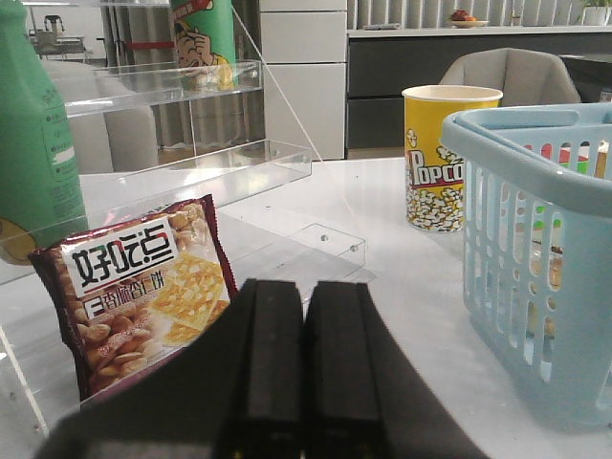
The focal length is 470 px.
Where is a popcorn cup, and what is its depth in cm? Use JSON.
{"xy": [434, 169], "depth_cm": 58.7}
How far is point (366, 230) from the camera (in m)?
0.63
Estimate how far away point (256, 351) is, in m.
0.09
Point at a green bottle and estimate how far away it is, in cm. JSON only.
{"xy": [41, 200], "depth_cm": 33.6}
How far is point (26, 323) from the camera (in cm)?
45.2
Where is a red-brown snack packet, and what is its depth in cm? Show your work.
Location: (137, 286)
Edge pixels: (59, 324), (228, 263)
Span in pixels = √((228 − 59)² + (324 − 263)²) = 180 px
Real span ≈ 13.7 cm
Distance from the camera = focal length × real span / span in pixels = 470 × 13.7 / 180 = 35.8 cm
